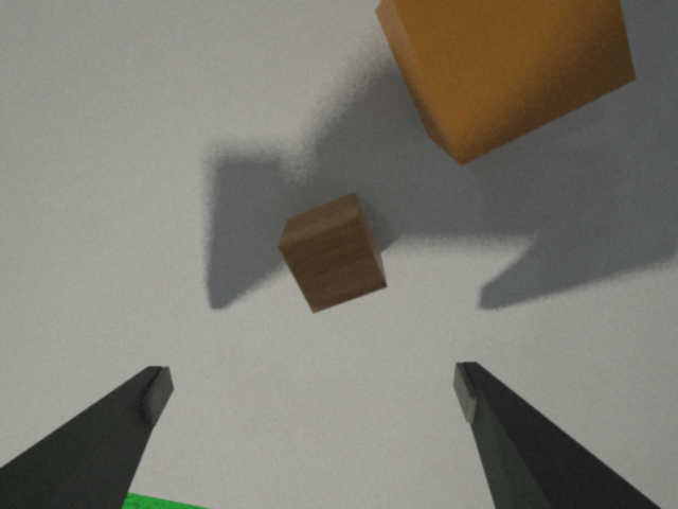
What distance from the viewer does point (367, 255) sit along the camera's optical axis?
0.133 meters

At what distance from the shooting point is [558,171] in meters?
0.149

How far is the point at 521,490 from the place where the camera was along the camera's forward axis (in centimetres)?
10.0

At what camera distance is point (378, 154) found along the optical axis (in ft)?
0.481

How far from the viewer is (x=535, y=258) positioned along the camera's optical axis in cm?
16.4

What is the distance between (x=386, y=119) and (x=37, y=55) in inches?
4.59

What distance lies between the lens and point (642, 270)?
0.166 m

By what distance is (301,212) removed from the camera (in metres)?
0.156

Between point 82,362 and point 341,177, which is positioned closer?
point 341,177

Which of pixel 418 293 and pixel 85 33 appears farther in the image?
pixel 418 293

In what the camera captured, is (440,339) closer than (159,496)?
Yes

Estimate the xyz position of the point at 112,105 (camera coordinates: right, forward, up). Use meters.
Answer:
(-0.078, 0.140, 0.051)

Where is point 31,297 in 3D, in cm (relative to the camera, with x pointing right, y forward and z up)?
(-13.1, 17.4, -1.8)

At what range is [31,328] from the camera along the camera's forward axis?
180 mm

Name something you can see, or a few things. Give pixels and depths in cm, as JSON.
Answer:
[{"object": "cube", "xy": [333, 253], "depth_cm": 13.3}, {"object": "block", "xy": [503, 64], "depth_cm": 9.4}]

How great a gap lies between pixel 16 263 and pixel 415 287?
0.537 ft

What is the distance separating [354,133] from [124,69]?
7.9cm

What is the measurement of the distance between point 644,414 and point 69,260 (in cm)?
27.1
